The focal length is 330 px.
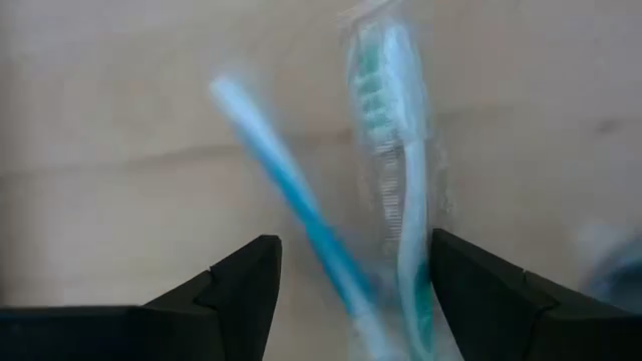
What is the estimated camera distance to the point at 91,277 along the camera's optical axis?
0.133 meters

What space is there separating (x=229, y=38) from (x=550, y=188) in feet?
0.409

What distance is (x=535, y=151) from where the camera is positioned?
107mm

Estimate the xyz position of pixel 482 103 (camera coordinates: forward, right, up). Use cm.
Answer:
(10.9, 5.3, 2.7)

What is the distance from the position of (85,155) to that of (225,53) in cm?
7.2

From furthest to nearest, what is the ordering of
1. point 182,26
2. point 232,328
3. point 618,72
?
1. point 182,26
2. point 618,72
3. point 232,328

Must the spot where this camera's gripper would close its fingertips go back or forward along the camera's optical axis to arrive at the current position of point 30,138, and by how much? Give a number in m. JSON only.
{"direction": "forward", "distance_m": 0.026}

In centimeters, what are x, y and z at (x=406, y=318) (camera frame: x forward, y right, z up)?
(10.9, 2.8, -4.5)

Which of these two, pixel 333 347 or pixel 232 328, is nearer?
pixel 232 328

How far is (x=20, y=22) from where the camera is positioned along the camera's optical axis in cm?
13.5

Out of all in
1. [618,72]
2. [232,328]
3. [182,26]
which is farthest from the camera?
[182,26]

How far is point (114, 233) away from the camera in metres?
0.131

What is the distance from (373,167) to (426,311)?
0.052 m

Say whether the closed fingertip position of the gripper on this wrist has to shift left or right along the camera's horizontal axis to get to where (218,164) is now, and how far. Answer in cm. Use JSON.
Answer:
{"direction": "left", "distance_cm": 5.0}

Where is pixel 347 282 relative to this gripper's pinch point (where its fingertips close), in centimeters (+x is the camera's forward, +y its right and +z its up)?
(0.5, -0.2, -1.6)

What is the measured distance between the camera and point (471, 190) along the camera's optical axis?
0.110 metres

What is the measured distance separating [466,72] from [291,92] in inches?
2.40

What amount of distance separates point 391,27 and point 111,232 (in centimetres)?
13.4

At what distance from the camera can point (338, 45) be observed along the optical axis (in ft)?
0.378

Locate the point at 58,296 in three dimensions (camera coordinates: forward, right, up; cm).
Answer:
(13.6, -11.2, -4.8)

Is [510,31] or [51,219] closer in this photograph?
[510,31]

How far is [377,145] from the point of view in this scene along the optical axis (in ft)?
0.372

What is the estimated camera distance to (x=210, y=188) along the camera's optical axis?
125mm

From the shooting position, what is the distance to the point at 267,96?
0.120 metres

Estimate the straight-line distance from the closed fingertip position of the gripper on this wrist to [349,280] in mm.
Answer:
16
